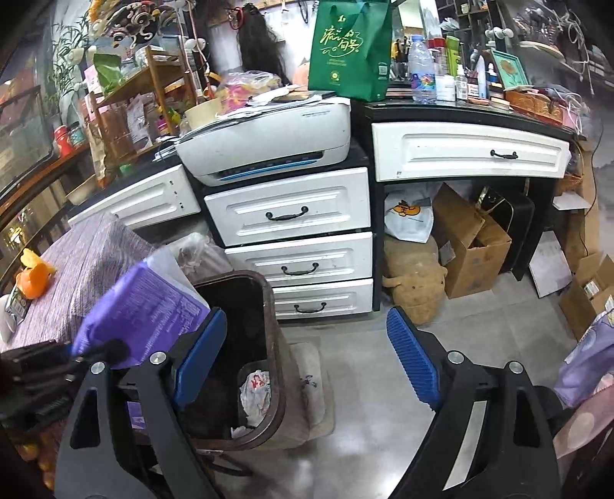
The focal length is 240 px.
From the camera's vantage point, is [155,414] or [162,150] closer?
[155,414]

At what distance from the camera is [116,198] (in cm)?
56.4

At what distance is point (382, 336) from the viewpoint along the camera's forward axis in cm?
80.7

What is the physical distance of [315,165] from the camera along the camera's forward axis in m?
0.517

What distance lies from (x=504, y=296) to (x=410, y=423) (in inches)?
27.39

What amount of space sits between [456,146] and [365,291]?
1.700 feet

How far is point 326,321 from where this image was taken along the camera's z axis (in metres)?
0.910

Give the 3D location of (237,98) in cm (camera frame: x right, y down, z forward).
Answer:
(-20.0, -42.5, 55.1)

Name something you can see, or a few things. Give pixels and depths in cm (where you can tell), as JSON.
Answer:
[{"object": "white drawers", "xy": [295, 234], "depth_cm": 64.4}, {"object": "brown trash bin", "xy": [265, 384]}, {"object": "white printer", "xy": [268, 146], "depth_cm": 46.2}]

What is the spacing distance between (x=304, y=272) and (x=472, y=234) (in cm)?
59.2

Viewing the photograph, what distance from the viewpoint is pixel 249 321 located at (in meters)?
0.468

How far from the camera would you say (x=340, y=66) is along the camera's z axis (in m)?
0.445

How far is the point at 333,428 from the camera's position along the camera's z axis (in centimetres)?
57.6

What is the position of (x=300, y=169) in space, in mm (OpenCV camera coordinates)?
(-18, -188, 542)

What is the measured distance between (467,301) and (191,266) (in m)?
1.066

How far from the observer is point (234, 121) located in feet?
1.378

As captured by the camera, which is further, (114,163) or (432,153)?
(114,163)
